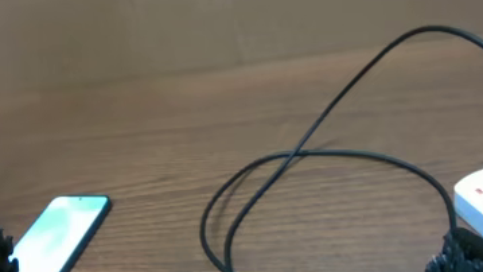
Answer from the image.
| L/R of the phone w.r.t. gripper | left |
